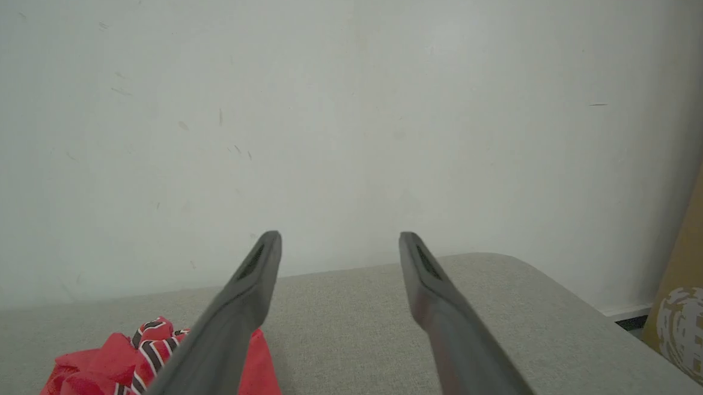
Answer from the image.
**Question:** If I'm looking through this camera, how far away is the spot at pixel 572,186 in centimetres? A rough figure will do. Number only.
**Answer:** 61

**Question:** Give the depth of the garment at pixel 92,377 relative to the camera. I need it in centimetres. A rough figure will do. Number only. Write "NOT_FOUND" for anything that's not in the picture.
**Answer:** 22

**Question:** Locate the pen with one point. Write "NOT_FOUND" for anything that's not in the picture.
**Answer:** NOT_FOUND

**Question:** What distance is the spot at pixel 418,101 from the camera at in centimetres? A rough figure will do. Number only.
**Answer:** 52

